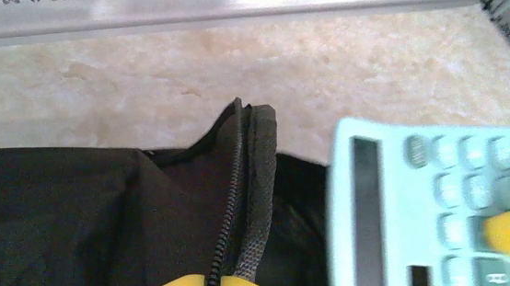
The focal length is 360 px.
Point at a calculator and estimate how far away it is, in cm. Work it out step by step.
Position in the image: (421, 285)
Edges: (328, 241), (486, 241)
Apparent size = 486 − 328 = 158 px
Physical size ≈ 8.0 cm
Distance = focal length × physical size / apparent size = 360 × 8.0 / 158 = 18.2 cm
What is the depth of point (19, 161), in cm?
34.6
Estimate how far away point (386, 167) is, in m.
0.197
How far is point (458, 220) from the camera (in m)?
0.184
